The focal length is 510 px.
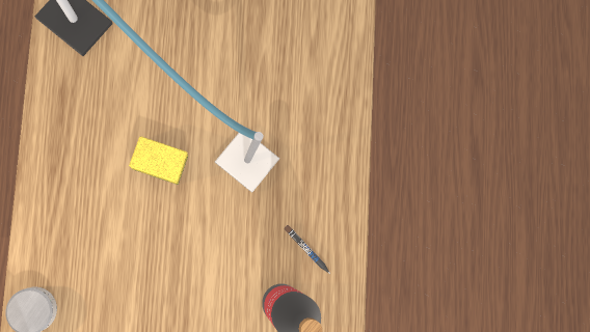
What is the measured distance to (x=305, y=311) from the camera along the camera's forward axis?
2.518 feet

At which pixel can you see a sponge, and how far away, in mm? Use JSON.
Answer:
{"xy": [158, 160], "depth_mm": 953}

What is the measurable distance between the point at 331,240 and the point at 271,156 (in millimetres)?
205

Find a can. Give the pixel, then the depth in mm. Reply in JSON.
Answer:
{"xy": [31, 310], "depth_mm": 881}

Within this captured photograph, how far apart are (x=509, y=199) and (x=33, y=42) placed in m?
1.646

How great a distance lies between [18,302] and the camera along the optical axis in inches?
34.63

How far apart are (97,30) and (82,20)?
0.036 metres

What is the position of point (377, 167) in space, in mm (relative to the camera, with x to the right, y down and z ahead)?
(290, 8, 1880)

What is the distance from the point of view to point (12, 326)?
87.2 centimetres

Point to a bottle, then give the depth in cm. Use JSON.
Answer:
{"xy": [292, 313], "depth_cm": 77.0}

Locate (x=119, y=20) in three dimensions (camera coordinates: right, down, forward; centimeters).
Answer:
(-26.2, -21.9, 75.5)

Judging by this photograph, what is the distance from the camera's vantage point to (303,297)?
31.90 inches

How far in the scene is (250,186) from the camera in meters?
1.001

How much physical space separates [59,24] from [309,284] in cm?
71.3

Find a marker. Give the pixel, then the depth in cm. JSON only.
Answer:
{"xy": [305, 248], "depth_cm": 100.4}

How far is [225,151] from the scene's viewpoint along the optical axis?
1002 mm

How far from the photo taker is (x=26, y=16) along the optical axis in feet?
5.740

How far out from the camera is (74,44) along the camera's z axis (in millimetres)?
983
